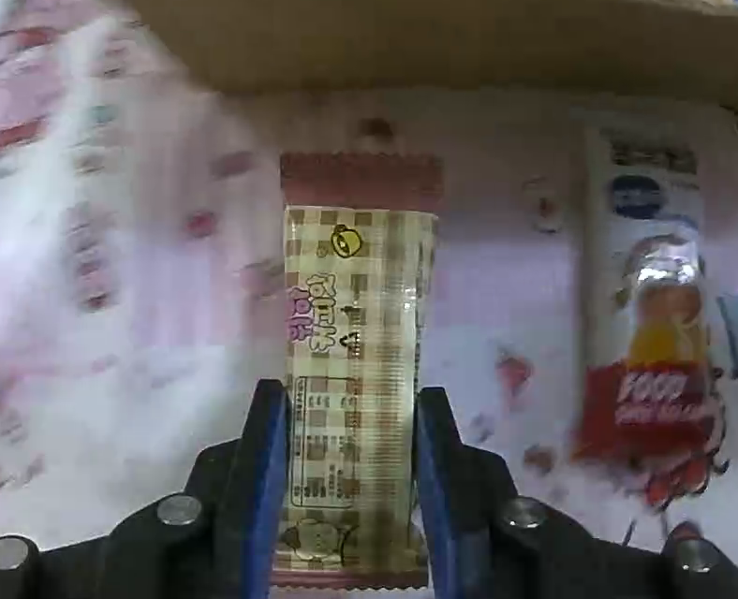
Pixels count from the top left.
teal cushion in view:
No
